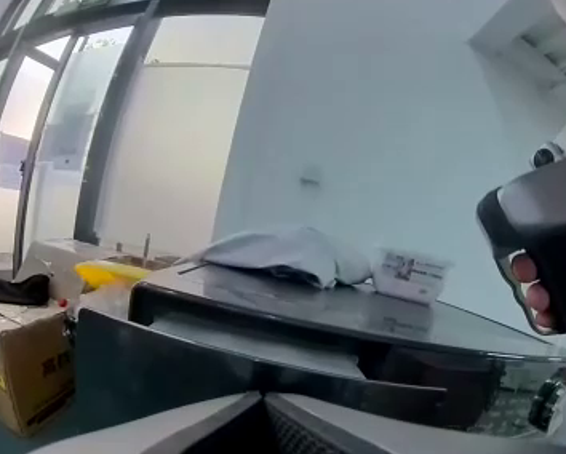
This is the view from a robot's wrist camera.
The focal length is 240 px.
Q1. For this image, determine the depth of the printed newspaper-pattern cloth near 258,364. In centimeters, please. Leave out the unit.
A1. Not in view

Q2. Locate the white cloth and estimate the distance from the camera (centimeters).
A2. 280,258, 33.9 centimetres

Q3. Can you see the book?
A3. No

